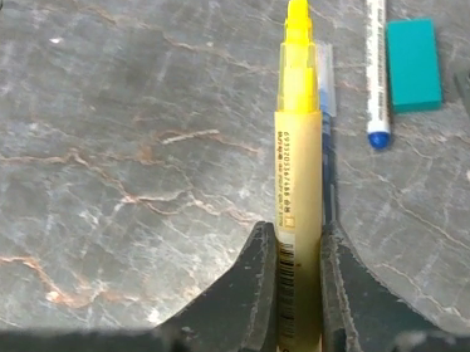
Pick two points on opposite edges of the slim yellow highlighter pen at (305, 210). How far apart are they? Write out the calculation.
Physical size ≈ 1.1 cm
Edge pixels: (275, 210), (322, 210)
Size in the image = 322 - 275 = 47 px
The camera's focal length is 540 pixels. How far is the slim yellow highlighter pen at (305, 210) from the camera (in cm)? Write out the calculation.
Distance = focal length × physical size / size in the image = 540 × 1.1 / 47 = 12.6 cm
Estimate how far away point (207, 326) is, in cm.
8.0
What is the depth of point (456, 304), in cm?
26.3
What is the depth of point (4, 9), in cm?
35.9
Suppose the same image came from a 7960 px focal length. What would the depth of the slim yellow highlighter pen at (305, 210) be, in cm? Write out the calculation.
Distance = focal length × physical size / size in the image = 7960 × 1.1 / 47 = 186.3 cm
